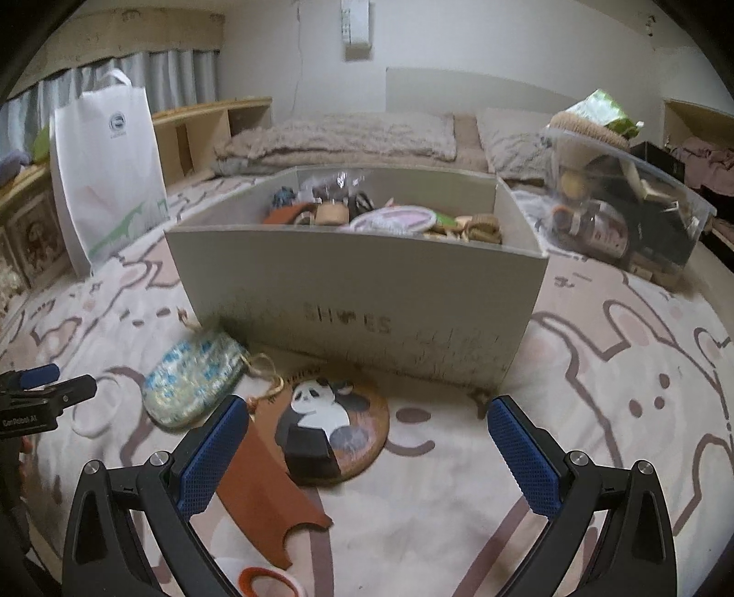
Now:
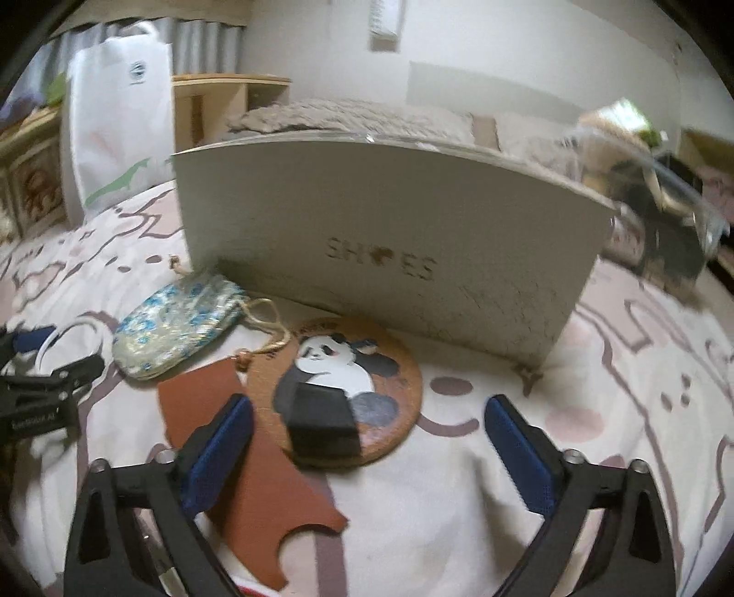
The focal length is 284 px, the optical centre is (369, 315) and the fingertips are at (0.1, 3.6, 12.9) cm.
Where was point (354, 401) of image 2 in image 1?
[334, 433]
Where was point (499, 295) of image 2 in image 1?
[448, 340]
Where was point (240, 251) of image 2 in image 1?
[236, 312]
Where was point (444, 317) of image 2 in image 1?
[405, 358]
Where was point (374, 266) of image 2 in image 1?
[342, 324]
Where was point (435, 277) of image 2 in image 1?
[391, 331]
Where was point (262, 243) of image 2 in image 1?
[255, 307]
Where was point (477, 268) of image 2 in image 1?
[427, 322]
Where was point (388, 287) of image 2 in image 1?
[357, 338]
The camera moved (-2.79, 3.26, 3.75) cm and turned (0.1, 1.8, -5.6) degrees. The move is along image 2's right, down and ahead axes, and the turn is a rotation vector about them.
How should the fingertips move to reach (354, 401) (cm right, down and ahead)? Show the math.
Match in image 1: (334, 433)
Lens distortion: too large to triangulate
Estimated depth: about 13.5 cm
Right of the camera = (x - centre x) * depth / focal length = (354 - 369) * 13.5 / 284 = -0.7 cm
Down from the camera = (y - centre y) * depth / focal length = (401 - 315) * 13.5 / 284 = 4.1 cm
Offset = (right, down, depth) - fingertips = (-0.7, 4.1, 13.5) - (0.1, 3.6, 12.9) = (-0.8, 0.5, 0.6) cm
Between the fingers? yes
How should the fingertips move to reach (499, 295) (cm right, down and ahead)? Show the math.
Match in image 1: (448, 340)
Lens distortion: too large to triangulate
Estimated depth: about 14.5 cm
Right of the camera: about 7.2 cm
Down from the camera: about -1.1 cm
Offset = (right, down, depth) - fingertips = (7.2, -1.1, 14.5) - (0.1, 3.6, 12.9) = (7.1, -4.7, 1.6) cm
Between the fingers? no
